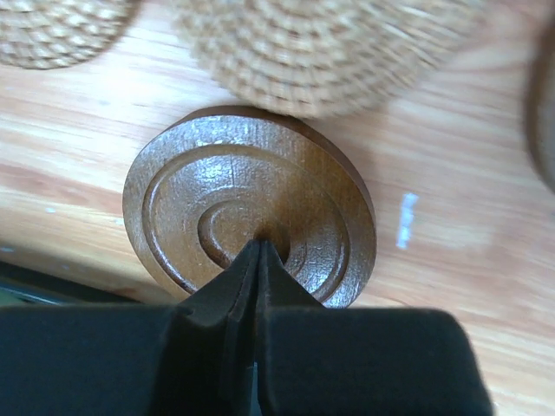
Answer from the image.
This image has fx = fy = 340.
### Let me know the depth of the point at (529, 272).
Estimated at 13.4cm.

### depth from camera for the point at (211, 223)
14.2cm, roughly.

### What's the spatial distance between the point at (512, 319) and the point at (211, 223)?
13.9cm or so.

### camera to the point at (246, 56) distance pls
It's about 11.1cm away.

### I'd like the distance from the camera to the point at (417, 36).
9.6cm or so.

